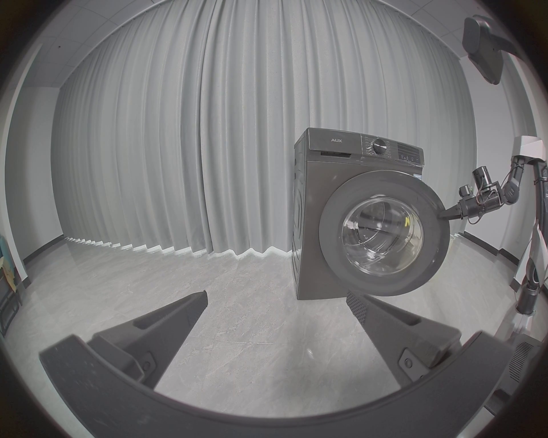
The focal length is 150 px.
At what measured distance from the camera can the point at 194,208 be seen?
110.0 centimetres

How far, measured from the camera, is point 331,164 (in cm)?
51.7

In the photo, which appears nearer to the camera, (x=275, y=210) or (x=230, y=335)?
(x=230, y=335)

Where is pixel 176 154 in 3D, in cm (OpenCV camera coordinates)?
(-73.8, -48.6, 94.8)

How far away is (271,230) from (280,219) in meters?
0.131

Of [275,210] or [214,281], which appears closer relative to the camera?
[214,281]

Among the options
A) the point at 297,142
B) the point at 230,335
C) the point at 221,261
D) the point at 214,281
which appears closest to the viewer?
the point at 230,335

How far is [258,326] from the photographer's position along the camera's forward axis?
0.616 meters

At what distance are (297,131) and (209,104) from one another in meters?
0.660

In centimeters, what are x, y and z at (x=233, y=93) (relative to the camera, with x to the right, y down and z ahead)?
(-27.9, -87.9, 82.6)

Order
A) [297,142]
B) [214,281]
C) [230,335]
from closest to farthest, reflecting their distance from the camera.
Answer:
[230,335]
[297,142]
[214,281]

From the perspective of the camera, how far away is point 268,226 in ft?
3.935

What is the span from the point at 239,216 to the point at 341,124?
1.027m

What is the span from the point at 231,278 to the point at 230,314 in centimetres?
30.0

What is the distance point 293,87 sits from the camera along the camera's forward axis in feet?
2.709

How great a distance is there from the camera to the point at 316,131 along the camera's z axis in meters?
0.483

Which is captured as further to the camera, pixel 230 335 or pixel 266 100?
pixel 266 100

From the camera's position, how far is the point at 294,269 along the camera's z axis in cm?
92.5

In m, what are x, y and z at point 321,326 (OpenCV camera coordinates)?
(0.232, 0.523, 0.600)

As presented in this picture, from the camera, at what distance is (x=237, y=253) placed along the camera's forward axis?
121.0 cm

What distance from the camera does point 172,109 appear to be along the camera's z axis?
81.9 centimetres

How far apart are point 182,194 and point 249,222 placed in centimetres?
57.0

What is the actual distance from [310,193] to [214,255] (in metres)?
1.009
